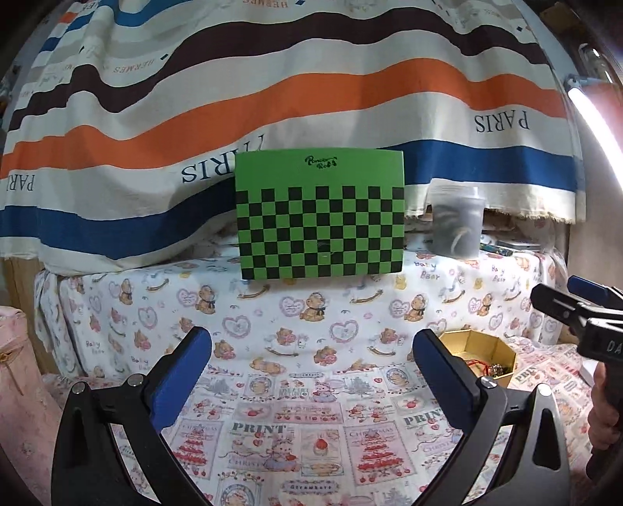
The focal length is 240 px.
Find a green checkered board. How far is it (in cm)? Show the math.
Pixel: (319, 231)
Edge pixels: (319, 171), (320, 276)
Size in the image = √((320 − 319)² + (276 − 171)²) = 105 px
Real size ≈ 10.6 cm
Depth = focal length × real size / size in the image = 240 × 10.6 / 105 = 24.2 cm
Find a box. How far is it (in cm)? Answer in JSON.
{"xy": [468, 345], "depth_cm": 28.6}
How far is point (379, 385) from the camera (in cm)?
25.6
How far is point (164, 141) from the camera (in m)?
0.242
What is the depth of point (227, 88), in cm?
24.6
